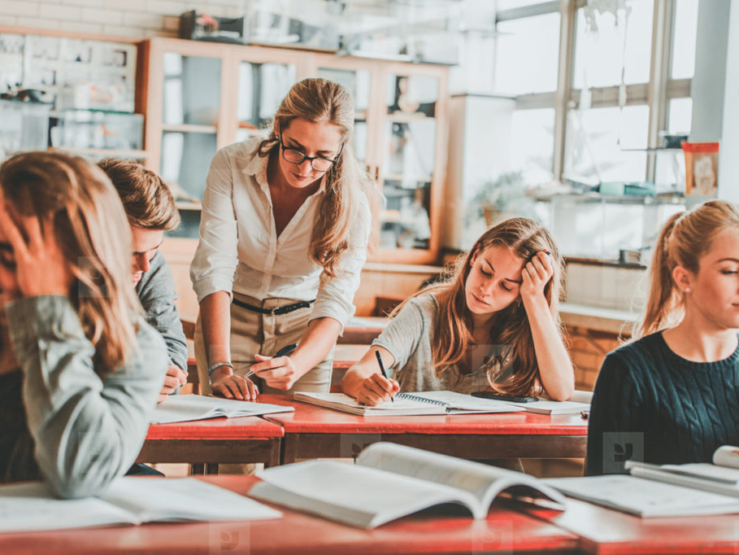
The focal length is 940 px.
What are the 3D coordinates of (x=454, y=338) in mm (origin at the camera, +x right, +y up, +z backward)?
(218, -156, -2438)

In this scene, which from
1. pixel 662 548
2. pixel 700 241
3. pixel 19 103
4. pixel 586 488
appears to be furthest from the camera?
pixel 19 103

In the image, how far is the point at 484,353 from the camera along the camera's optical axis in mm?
2511

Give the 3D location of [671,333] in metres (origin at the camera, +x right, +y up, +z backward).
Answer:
(0.59, -0.11, -1.85)

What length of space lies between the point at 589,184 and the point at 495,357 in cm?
266

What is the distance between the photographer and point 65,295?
1164mm

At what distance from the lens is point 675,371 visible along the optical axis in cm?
180

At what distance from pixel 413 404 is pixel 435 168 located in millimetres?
4018

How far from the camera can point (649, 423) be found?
177cm

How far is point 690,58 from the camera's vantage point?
4655 millimetres

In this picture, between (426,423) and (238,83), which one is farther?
(238,83)

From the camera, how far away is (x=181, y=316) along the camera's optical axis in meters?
4.30

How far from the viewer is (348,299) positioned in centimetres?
241

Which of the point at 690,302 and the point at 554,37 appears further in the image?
the point at 554,37

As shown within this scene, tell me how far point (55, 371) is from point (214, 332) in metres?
1.13

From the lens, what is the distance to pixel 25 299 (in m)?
1.14

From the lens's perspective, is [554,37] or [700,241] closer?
[700,241]

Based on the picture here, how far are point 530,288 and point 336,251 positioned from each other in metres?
0.51

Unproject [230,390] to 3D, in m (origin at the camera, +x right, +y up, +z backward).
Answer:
(-0.32, -0.26, -2.14)

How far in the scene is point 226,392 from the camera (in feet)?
7.01

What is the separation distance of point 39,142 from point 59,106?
28 cm

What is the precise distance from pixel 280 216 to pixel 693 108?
8.16 ft

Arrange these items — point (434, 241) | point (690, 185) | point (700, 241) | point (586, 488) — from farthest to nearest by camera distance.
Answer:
point (434, 241)
point (690, 185)
point (700, 241)
point (586, 488)
